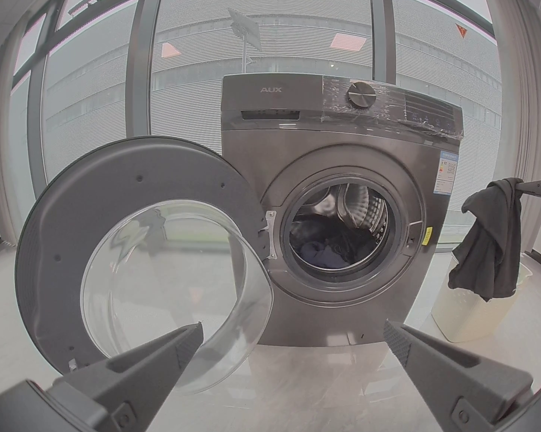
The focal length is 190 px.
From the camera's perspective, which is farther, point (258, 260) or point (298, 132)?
point (298, 132)

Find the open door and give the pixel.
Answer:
(141, 255)

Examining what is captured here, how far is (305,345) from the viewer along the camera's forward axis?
23.83 inches

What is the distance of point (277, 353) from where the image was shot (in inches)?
23.60

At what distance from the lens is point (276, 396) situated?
0.447 meters

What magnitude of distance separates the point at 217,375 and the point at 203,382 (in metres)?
0.024

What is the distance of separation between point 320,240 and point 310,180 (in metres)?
0.345

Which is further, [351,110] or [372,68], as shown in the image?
[372,68]

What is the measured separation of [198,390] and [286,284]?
351mm

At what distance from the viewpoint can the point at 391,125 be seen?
13.70 inches

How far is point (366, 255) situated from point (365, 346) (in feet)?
1.220

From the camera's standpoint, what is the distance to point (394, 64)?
2.535ft

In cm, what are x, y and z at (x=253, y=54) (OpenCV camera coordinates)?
(-12.2, -94.7, 94.8)

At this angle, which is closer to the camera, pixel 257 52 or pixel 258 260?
pixel 258 260

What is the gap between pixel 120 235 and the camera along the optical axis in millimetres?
199

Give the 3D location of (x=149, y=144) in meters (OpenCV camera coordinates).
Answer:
(-0.148, -0.087, 0.209)

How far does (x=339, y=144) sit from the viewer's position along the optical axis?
0.383 metres

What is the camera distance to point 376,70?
0.882m
